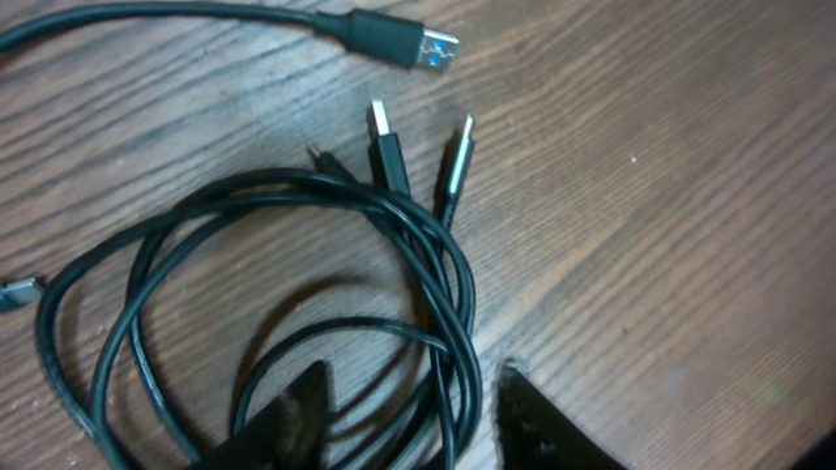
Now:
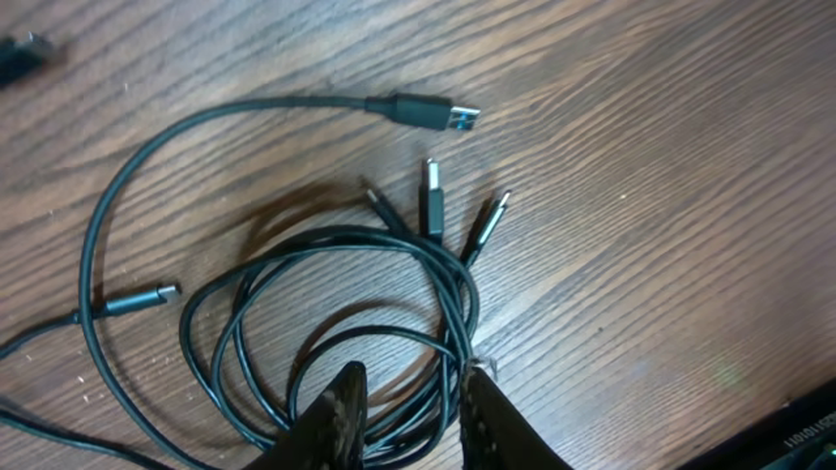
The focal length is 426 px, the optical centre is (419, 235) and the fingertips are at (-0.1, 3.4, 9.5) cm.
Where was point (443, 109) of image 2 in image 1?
[412, 31]
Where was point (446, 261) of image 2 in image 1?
[416, 222]
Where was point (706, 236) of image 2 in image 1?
[731, 209]
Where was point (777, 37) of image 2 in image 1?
out of view
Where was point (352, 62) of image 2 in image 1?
out of view
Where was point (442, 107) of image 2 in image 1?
[411, 29]
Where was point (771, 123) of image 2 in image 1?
[785, 73]
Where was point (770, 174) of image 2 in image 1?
[791, 133]
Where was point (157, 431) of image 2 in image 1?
out of view
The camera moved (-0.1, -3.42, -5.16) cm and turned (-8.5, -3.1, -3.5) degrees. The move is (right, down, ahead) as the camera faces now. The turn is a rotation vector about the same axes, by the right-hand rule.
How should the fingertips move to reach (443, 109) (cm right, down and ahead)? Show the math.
In image 1: (412, 31)
Lens distortion: small
Without the rotation = (412, 31) rotated by (8.5, 3.1, 3.5) degrees = (451, -53)
Shift in y = -53 − 109 = -162 px
Pixels from centre = -53 − 235 = -288 px
Depth = (focal length × move down − pixels from centre × move ahead) ÷ shift = (426 × (-3.42) − (-288) × (-5.16)) ÷ (-162) = (-1456.92 − 1486.08) ÷ (-162) = -2943 ÷ (-162) = 18.2 cm
Right of the camera = (x − centre x) × depth ÷ focal length = (443 − 419) × 18.2 ÷ 426 = 1.0 cm
Down from the camera = (y − centre y) × depth ÷ focal length = (109 − 235) × 18.2 ÷ 426 = -5.4 cm
From the fingertips = (right, down, depth) − fingertips = (1.0, -5.4, 18.2) − (-0.1, 3.4, 9.5) = (1.1, -8.8, 8.7) cm
Between the fingers? no
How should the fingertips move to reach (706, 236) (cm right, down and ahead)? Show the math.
In image 1: (731, 209)
Lens distortion: small
Without the rotation = (731, 209) rotated by (8.5, 3.1, 3.5) degrees = (777, 163)
Shift in y = 163 − 236 = -73 px
Pixels from centre = 163 − 235 = -72 px
Depth = (focal length × move down − pixels from centre × move ahead) ÷ shift = (426 × (-3.42) − (-72) × (-5.16)) ÷ (-73) = (-1456.92 − 371.52) ÷ (-73) = -1828.44 ÷ (-73) = 25.0 cm
Right of the camera ≈ 17.0 cm
Down from the camera ≈ 0.1 cm
From the fingertips = (right, down, depth) − fingertips = (17.0, 0.1, 25.0) − (-0.1, 3.4, 9.5) = (17.1, -3.3, 15.5) cm
Between the fingers? no
